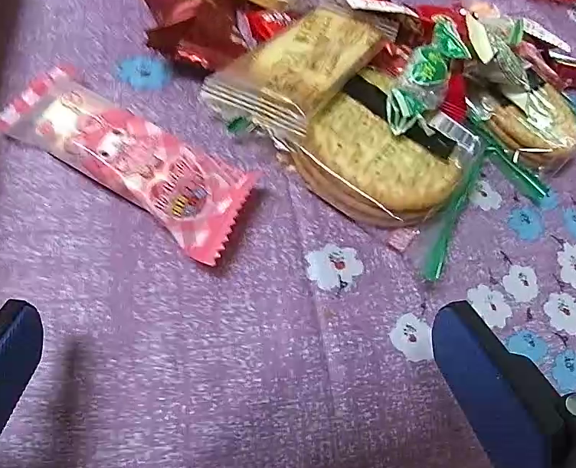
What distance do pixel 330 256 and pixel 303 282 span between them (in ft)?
0.05

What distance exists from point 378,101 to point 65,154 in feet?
0.42

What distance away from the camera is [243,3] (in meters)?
0.22

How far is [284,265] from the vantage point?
161 mm

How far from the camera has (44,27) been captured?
0.604ft

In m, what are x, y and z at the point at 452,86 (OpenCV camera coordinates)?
(0.078, -0.065, 0.201)

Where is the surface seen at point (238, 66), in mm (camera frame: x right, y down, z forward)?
(-19, -65, 173)

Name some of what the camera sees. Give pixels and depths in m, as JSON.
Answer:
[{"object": "pink wrapped snack", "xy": [131, 163], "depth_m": 0.143}, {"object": "rectangular biscuit pack", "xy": [299, 66], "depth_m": 0.176}]

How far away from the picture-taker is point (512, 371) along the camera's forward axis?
0.282ft

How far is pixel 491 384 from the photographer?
0.09 meters

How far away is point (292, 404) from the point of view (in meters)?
0.14

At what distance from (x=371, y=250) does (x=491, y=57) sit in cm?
11.3

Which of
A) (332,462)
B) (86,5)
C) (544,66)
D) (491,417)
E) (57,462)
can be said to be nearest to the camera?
(491,417)

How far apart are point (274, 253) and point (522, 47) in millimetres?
214

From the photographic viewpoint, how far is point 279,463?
0.418 feet

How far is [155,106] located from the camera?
0.589 feet

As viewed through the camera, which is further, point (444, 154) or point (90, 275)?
point (444, 154)

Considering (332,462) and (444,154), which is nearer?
(332,462)
